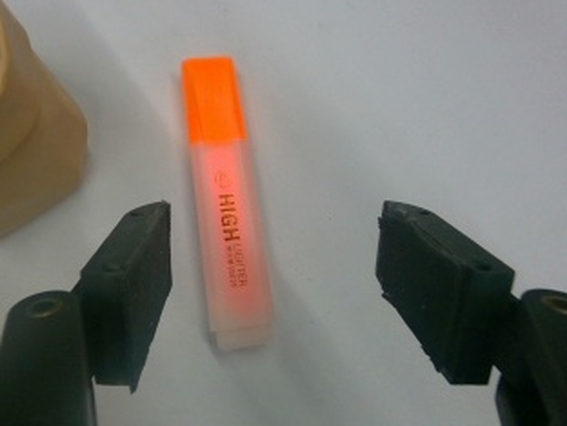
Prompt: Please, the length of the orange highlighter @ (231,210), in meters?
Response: The estimate for the length of the orange highlighter @ (231,210) is 0.119 meters.

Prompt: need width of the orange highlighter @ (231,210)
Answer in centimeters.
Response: The real width of the orange highlighter @ (231,210) is roughly 2.5 centimeters.

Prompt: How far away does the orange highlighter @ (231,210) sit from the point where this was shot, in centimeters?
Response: The orange highlighter @ (231,210) has a depth from the camera of 15.4 centimeters.

